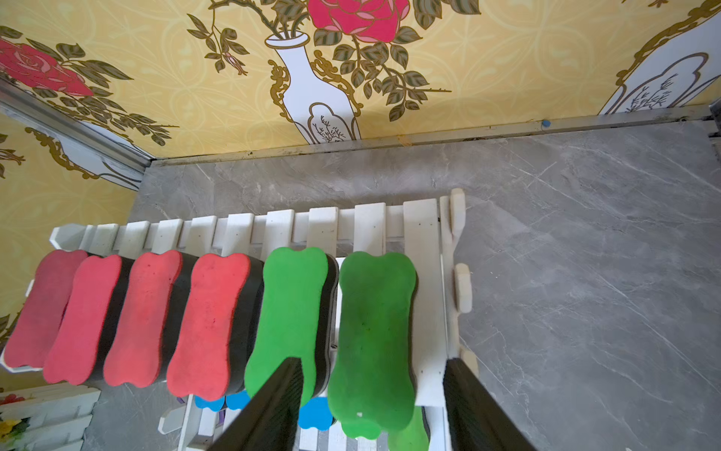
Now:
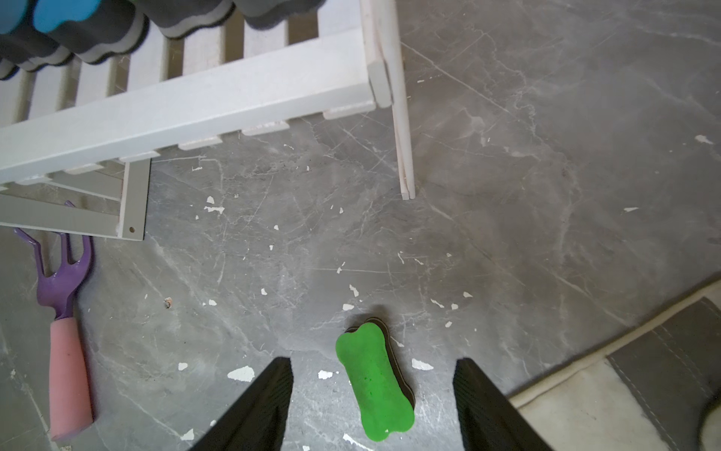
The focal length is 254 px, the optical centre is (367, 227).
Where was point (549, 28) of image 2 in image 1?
[538, 342]
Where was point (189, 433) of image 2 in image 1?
out of view
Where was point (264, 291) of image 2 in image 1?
out of view
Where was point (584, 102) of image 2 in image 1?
[558, 404]
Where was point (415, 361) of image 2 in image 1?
out of view
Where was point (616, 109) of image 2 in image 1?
[578, 415]
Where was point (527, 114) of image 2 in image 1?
[522, 403]
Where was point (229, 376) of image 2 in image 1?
out of view
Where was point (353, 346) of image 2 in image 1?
out of view
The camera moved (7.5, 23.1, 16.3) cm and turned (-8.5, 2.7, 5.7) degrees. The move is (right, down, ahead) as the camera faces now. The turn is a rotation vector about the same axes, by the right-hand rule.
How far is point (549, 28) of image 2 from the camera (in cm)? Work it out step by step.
In image 1: (538, 342)
Lens distortion: small, but non-square pixels can throw off triangulation
Depth by eye ≈ 21.7 cm
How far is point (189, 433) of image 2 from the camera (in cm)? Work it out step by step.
In image 1: out of view, so can't triangulate
Depth by eye ≈ 22.5 cm
